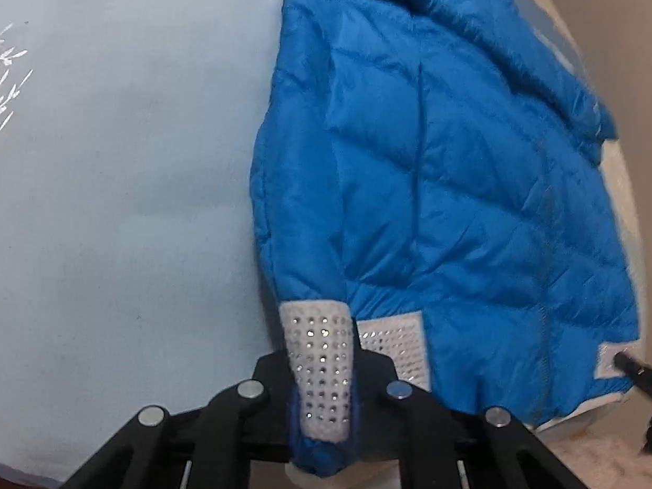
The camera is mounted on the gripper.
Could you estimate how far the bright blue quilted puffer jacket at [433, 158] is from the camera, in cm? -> Roughly 15 cm from the viewpoint.
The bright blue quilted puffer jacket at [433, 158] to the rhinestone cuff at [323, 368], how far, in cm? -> Roughly 12 cm.
